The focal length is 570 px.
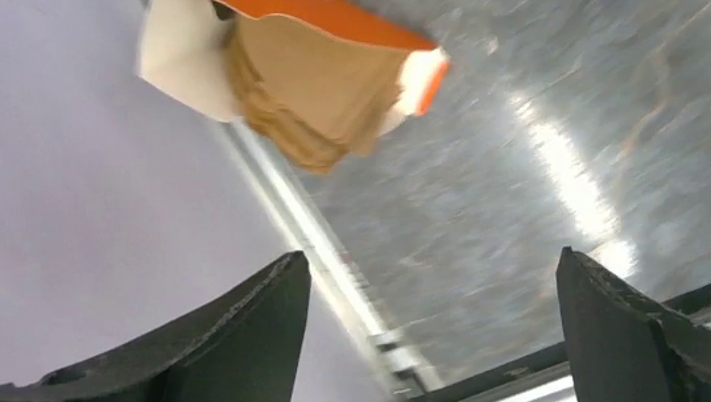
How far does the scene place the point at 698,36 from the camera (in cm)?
33.3

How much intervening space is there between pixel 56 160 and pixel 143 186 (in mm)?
61

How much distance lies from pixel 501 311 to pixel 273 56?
257 mm

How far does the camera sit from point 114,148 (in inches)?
16.51

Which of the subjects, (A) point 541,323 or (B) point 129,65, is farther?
(B) point 129,65

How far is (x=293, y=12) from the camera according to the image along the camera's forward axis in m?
0.325

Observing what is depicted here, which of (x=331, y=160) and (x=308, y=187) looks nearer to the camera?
(x=331, y=160)

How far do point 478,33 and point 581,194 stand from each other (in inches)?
5.32

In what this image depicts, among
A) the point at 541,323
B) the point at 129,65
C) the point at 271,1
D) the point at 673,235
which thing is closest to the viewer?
the point at 271,1

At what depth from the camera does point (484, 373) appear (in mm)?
467

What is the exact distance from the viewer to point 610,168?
0.378 m

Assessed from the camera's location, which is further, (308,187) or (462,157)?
(308,187)

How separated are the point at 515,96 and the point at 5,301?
1.045 ft

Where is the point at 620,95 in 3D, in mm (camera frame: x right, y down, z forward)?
(178, -71, 361)

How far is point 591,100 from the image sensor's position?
368mm

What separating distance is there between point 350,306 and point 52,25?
305 mm

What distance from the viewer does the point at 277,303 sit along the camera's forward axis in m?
0.120

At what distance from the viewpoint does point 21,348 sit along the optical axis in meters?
0.313

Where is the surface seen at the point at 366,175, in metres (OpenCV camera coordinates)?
(0.009, -0.019, 0.440)

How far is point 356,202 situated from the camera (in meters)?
0.450

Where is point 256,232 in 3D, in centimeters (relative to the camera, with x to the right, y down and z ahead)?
(-8.2, 2.7, 50.2)

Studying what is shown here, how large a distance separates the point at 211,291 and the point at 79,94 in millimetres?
162

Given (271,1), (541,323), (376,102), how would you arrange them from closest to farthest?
(271,1) → (376,102) → (541,323)
